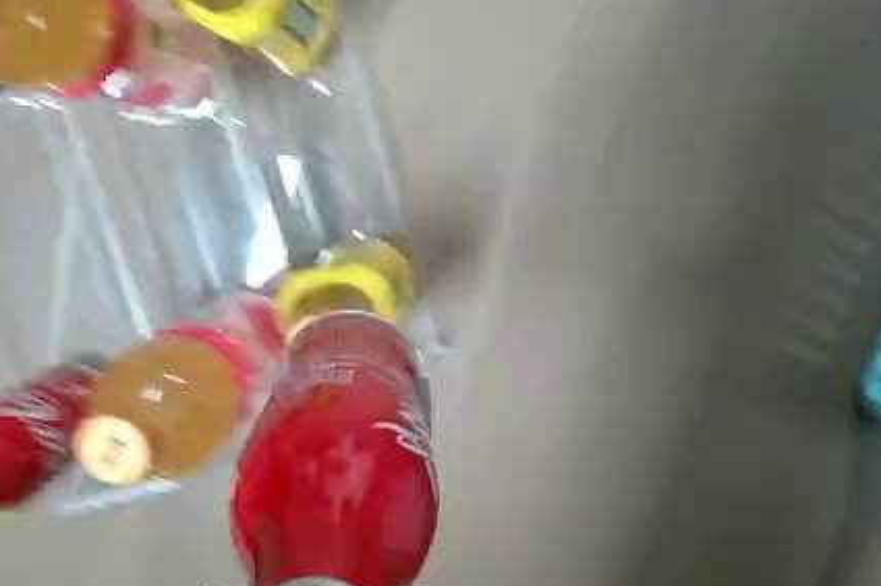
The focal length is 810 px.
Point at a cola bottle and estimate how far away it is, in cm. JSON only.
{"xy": [332, 475], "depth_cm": 17.4}
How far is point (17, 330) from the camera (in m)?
0.625
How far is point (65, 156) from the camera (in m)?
0.588
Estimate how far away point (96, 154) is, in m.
0.585
